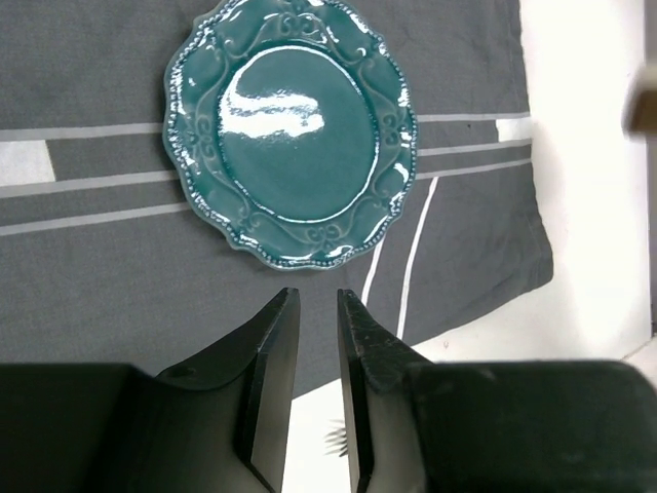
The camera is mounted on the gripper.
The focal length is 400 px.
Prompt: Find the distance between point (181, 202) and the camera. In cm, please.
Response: 26.7 centimeters

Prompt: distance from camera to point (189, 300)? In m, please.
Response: 0.275 meters

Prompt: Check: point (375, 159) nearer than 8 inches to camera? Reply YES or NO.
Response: NO

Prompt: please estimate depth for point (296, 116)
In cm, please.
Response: 30.3 centimeters

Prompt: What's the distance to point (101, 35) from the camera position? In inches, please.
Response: 9.3 inches

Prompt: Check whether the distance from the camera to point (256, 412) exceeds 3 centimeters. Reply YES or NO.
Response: YES

